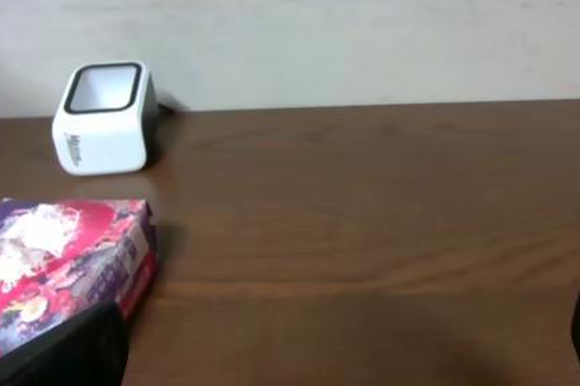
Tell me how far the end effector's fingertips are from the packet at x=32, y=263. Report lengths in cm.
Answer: 25.6cm
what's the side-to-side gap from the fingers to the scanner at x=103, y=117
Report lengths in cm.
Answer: left by 24.2cm
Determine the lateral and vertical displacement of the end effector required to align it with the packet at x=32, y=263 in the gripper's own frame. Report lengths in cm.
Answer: left by 18.9cm; down by 9.1cm
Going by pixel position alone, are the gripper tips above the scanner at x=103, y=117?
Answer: no
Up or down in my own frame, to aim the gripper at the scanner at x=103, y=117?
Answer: down
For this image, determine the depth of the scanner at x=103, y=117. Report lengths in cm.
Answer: 44.6cm
